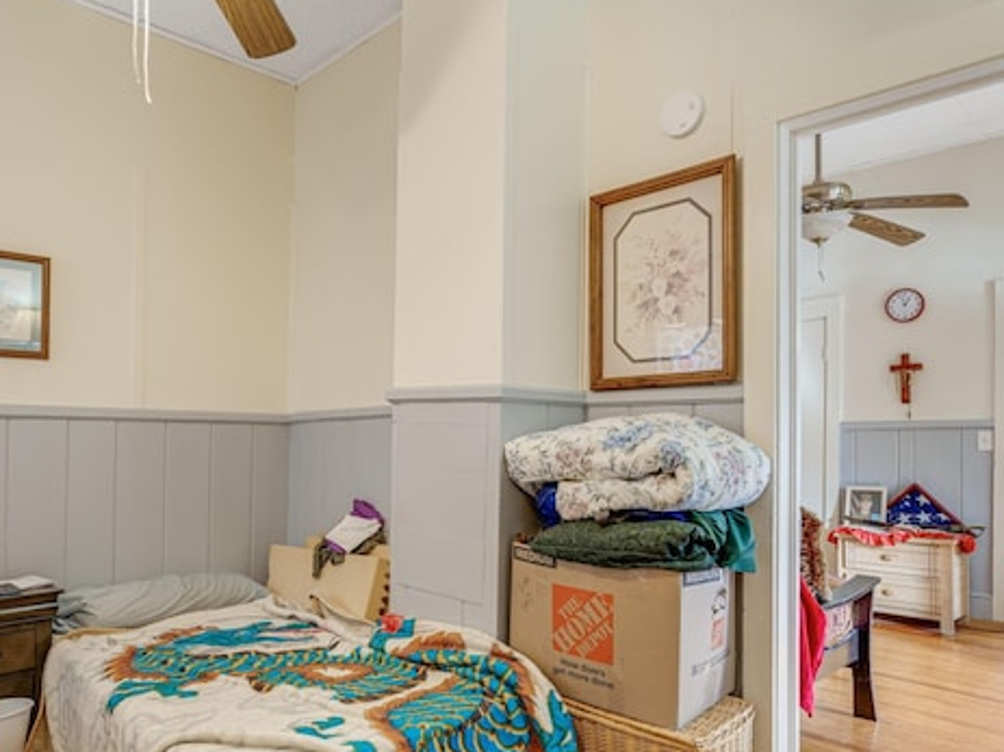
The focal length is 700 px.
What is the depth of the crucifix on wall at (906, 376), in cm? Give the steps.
Opposite edges: (915, 360), (901, 403)
True span ~ 30.5 cm
Apparent span = sqrt((915 - 901)**2 + (403 - 360)**2) = 45 px
Depth = focal length * true span / apparent span = 700 * 30.5 / 45 = 474.4 cm
